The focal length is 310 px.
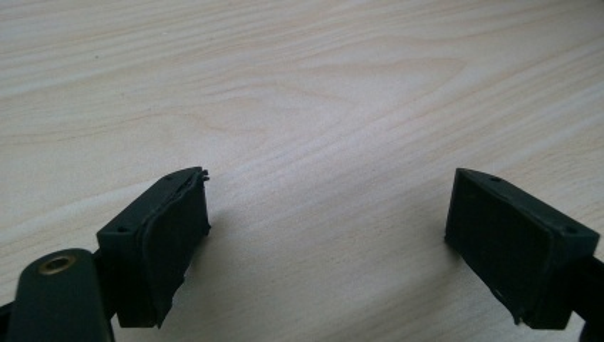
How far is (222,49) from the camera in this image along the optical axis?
0.471ft

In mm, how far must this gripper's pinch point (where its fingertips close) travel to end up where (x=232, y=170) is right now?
36

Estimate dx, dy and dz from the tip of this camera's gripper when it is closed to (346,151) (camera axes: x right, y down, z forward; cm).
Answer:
(0.7, -1.5, 0.4)

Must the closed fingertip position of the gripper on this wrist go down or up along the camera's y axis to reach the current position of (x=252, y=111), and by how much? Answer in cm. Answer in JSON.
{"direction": "up", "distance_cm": 3.2}

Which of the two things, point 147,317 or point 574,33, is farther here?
point 574,33

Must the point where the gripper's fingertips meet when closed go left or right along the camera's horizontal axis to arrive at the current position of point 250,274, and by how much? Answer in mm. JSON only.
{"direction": "left", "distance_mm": 26}

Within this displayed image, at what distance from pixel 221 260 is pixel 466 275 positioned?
78 millimetres

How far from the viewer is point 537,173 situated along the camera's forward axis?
0.114 metres

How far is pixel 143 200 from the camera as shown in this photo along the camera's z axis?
7.2cm

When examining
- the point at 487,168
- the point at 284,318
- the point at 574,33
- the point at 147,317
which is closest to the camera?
the point at 147,317

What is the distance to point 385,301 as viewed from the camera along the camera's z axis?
3.67 inches

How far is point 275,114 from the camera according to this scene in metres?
0.126

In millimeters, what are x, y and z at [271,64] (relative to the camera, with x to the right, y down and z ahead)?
(-14, -48, 139)

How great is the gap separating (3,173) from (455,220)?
0.156 metres

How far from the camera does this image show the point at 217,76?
0.135m

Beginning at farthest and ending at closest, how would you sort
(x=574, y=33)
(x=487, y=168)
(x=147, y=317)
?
(x=574, y=33), (x=487, y=168), (x=147, y=317)

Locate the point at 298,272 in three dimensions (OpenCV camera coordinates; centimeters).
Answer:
(-0.1, 3.2, 9.7)

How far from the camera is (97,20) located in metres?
0.153

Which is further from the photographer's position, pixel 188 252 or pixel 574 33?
pixel 574 33

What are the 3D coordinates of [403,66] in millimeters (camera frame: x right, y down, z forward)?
(46, -47, 139)

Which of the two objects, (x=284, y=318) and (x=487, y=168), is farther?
(x=487, y=168)

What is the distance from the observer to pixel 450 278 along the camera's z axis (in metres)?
0.096

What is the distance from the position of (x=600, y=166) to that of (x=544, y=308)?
0.087 metres

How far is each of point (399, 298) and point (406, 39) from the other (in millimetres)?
117

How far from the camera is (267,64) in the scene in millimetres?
139

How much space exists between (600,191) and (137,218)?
0.149 meters

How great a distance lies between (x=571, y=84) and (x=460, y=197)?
0.101m
